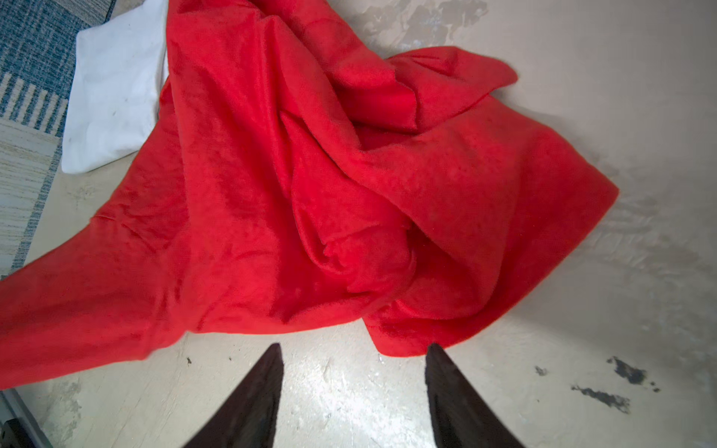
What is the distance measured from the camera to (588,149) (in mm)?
153

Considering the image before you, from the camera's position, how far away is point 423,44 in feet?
0.676

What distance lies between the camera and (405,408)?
168mm

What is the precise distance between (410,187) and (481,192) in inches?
1.66

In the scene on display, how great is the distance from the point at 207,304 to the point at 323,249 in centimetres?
9.5

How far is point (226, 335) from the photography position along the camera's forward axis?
0.234 meters

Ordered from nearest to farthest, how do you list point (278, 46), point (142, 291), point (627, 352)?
point (627, 352), point (278, 46), point (142, 291)

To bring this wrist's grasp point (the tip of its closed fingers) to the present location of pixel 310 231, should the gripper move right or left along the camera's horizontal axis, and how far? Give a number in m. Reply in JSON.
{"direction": "left", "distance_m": 0.029}

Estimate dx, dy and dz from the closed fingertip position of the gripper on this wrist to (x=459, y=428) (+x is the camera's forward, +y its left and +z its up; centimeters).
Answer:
(-2.7, -2.9, -0.2)

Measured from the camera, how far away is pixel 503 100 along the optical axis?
0.576 ft

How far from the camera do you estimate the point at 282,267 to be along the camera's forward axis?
173mm

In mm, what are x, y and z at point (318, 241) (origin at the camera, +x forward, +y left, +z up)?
(174, 25, -13)

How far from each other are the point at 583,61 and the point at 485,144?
8.8cm

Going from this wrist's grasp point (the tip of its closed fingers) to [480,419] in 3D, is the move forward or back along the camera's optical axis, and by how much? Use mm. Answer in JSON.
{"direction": "back", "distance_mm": 32}

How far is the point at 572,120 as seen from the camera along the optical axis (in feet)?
0.521

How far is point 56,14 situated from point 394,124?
677 millimetres

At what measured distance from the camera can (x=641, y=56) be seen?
0.151m

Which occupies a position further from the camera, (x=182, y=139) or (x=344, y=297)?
(x=182, y=139)

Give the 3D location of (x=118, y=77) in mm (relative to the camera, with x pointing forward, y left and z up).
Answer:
(342, 322, 185)

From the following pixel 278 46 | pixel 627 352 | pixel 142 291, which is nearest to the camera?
pixel 627 352

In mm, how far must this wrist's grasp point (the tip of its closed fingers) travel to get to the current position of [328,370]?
114

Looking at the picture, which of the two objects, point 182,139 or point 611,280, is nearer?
point 611,280

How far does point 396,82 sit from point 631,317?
18.8 cm

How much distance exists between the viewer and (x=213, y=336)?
0.786 ft

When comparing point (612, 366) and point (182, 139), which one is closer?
point (612, 366)

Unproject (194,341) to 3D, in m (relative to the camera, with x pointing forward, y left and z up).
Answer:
(0.248, 0.158, -0.111)

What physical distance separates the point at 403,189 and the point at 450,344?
92 millimetres
